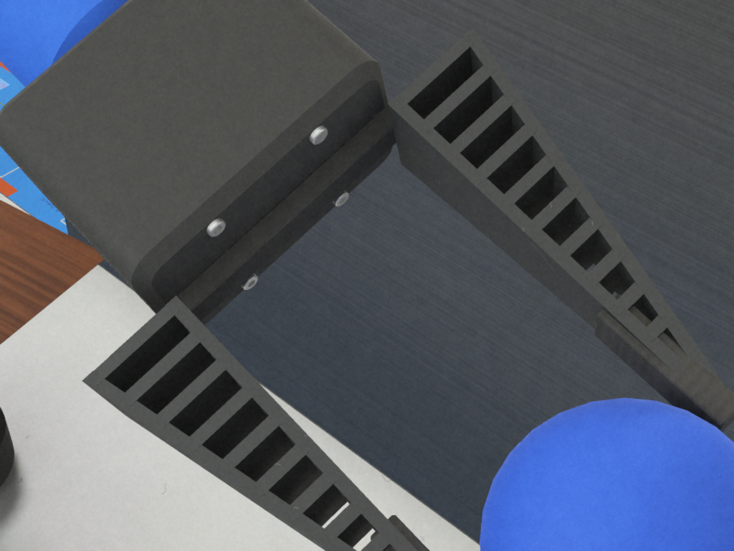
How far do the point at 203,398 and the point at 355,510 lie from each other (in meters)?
0.045

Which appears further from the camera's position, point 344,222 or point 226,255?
point 344,222

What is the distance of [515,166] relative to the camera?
30.7 cm

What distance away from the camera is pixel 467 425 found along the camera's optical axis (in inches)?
44.19

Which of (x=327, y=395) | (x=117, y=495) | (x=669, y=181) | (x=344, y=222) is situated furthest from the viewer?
(x=327, y=395)

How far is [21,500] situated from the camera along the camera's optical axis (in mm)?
731

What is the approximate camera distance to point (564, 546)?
25.0cm

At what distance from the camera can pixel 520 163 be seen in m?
0.308

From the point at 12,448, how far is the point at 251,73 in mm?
507

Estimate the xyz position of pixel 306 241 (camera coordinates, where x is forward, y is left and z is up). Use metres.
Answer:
(1.149, 0.057, 0.032)

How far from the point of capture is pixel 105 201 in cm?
29.5

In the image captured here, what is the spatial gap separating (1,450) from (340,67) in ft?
1.629

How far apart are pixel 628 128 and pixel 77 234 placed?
87.6cm

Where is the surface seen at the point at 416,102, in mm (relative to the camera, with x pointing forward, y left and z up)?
(307, -12, 43)

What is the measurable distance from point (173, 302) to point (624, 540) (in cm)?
11.8

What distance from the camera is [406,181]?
99.7cm

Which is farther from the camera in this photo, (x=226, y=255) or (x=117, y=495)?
(x=117, y=495)

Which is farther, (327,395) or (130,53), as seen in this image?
(327,395)

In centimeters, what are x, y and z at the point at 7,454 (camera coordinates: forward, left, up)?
(73.4, 21.5, -10.7)

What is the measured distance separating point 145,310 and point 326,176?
554 millimetres

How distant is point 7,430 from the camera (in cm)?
73.7

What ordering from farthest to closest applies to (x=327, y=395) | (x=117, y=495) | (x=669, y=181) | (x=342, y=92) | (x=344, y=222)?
(x=327, y=395)
(x=344, y=222)
(x=669, y=181)
(x=117, y=495)
(x=342, y=92)

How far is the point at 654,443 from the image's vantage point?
10.09 inches
